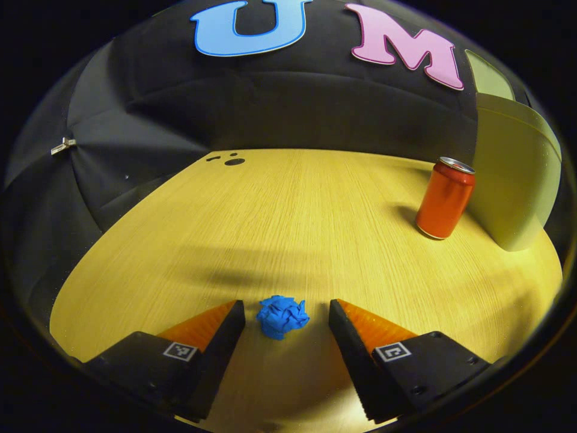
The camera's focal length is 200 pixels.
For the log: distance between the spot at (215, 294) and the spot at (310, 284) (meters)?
0.092
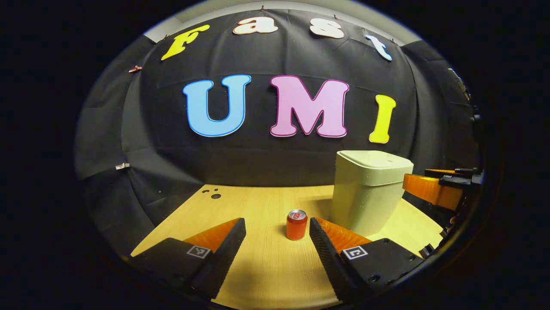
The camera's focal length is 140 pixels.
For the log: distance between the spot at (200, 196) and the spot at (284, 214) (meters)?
0.440
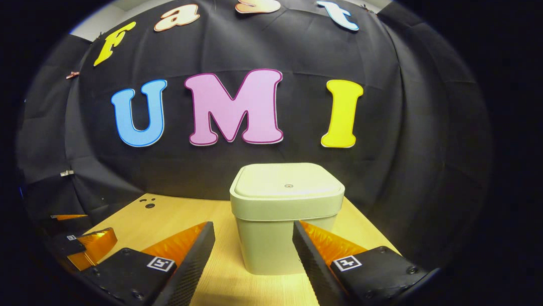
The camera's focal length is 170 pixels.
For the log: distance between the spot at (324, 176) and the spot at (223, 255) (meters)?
0.379
